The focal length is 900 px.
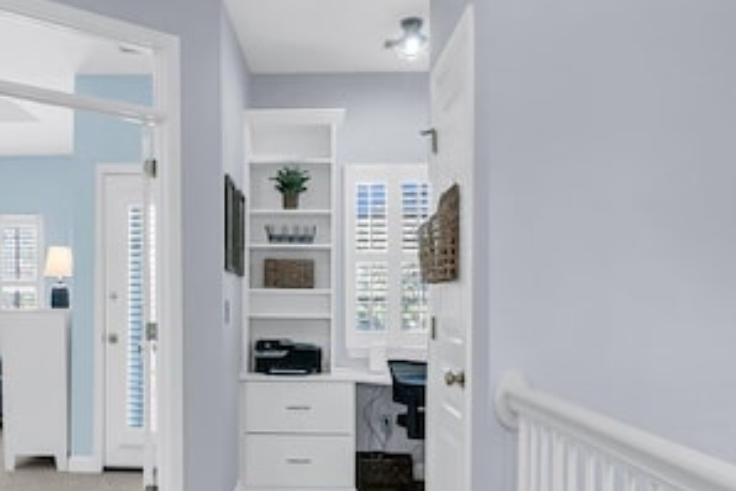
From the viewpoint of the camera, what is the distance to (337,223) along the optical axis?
5.77 metres

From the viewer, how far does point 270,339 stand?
5581 mm

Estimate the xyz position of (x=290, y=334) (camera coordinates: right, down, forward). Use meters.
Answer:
(-0.50, 0.57, 5.67)

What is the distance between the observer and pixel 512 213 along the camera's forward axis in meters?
2.56

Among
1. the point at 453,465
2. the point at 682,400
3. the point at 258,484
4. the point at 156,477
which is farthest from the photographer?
the point at 258,484

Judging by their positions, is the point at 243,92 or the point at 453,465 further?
the point at 243,92

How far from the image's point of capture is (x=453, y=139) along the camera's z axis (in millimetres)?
3207

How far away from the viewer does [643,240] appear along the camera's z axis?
2556mm

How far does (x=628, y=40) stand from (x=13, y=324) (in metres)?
4.66

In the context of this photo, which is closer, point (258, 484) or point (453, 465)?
point (453, 465)

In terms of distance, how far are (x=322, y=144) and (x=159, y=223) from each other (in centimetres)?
200

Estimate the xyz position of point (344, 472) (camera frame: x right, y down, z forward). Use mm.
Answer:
(-141, 1319, 5128)

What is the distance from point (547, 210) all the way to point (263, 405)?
296 centimetres

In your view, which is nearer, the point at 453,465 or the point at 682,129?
the point at 682,129

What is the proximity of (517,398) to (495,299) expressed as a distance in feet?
1.04

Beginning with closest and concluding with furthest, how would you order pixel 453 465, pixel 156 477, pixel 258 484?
1. pixel 453 465
2. pixel 156 477
3. pixel 258 484

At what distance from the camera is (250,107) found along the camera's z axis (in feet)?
19.1

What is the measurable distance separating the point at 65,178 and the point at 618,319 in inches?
311

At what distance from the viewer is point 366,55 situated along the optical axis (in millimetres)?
5544

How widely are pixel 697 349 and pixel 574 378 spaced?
33 cm

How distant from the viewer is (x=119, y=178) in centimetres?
580

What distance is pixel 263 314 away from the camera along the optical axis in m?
5.55

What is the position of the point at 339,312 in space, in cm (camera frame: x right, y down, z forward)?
(-19, 44, 579)
